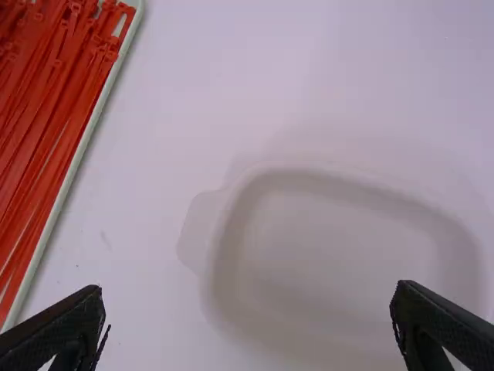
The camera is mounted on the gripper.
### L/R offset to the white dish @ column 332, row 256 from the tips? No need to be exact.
That's 68 mm right.

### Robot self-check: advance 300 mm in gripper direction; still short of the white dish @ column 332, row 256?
Nope

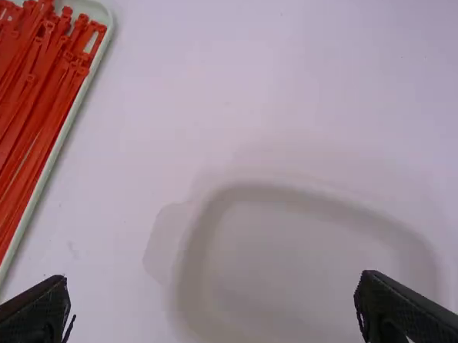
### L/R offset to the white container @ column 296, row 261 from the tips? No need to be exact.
That's 69 mm right.

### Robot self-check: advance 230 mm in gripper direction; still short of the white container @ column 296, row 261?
Nope

